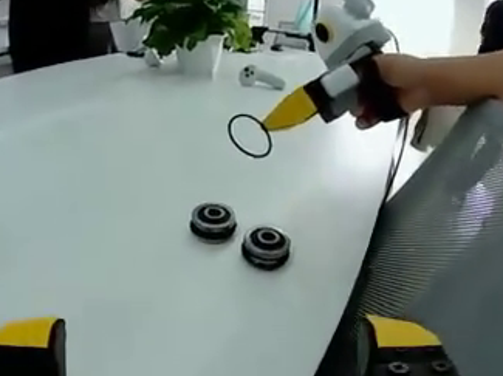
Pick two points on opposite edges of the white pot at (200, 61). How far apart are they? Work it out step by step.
Physical size ≈ 12.8 cm
Opposite edges: (178, 57), (220, 57)
Size in the image = 220 - 178 = 42 px
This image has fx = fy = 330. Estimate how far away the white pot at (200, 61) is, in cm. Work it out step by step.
Depth = focal length * physical size / size in the image = 330 * 12.8 / 42 = 100.6 cm
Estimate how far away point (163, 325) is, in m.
0.212
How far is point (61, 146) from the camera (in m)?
0.460
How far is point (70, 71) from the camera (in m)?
0.977
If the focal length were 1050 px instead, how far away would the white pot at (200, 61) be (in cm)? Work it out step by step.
Depth = focal length * physical size / size in the image = 1050 * 12.8 / 42 = 320.0 cm
